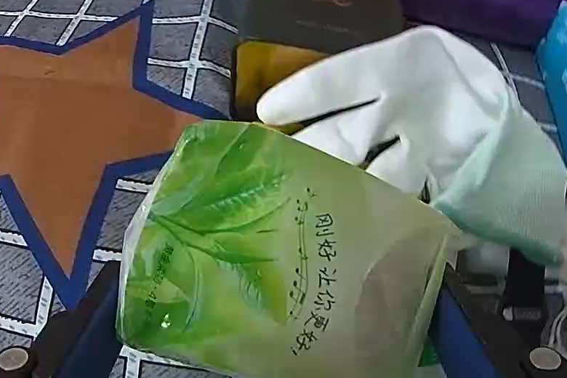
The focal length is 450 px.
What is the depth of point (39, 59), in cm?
23.8
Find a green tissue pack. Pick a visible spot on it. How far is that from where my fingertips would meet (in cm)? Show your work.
Where the fingertips would meet: pixel (277, 267), depth ≈ 13.1 cm
Green tissue pack: pixel (270, 261), depth ≈ 9.2 cm
Forward = object depth − fingertip depth = 9.2 − 13.1 = -3.9 cm
Right of the fingertips ≈ -0.1 cm
Down from the fingertips ≈ -1.2 cm
Distance = √(forward² + right² + down²) = √((-3.9)² + (-0.1)² + (-1.2)²) = 4.1 cm
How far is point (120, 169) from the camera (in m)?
0.21
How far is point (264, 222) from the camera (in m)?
0.10
